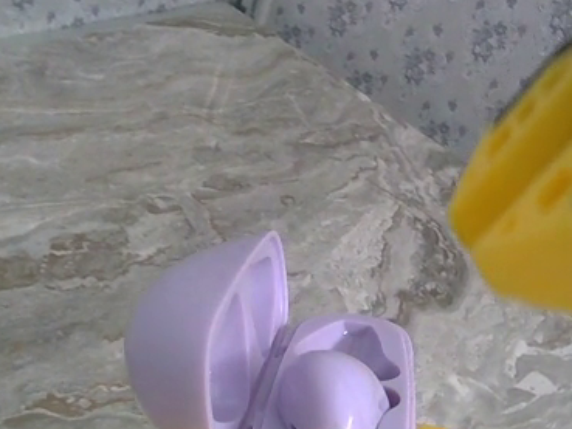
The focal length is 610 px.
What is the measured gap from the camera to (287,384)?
0.076m

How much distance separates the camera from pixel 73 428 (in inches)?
11.91

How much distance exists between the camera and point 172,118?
0.532 m

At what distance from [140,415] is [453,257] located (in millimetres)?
298

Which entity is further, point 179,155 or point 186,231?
point 179,155

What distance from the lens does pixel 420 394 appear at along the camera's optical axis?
0.386 meters

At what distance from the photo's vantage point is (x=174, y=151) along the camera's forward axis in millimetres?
498

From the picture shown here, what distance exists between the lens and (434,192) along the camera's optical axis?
57.8 centimetres

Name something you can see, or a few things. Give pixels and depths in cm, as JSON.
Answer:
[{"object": "lid", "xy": [200, 350], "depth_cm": 6.6}]

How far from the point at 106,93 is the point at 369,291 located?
0.280m

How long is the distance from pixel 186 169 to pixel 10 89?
15.3 centimetres

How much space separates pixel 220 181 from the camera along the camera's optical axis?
487mm

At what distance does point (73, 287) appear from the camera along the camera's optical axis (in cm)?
36.7

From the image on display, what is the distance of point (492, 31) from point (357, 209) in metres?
0.290

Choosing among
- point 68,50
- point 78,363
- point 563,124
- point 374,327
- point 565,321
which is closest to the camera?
point 374,327

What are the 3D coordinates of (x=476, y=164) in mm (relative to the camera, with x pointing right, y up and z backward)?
(58, 15, -183)

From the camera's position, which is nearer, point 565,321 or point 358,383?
point 358,383

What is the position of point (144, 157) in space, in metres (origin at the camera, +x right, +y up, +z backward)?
(-0.109, 0.044, -0.479)
